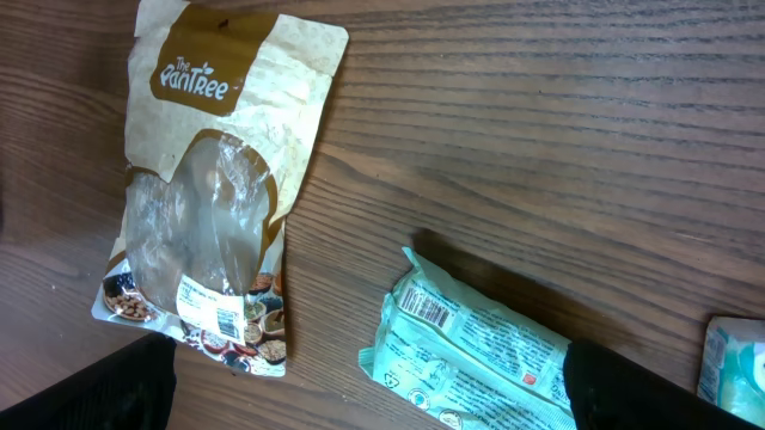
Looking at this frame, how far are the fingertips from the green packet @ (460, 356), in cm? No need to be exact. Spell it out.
eleven centimetres

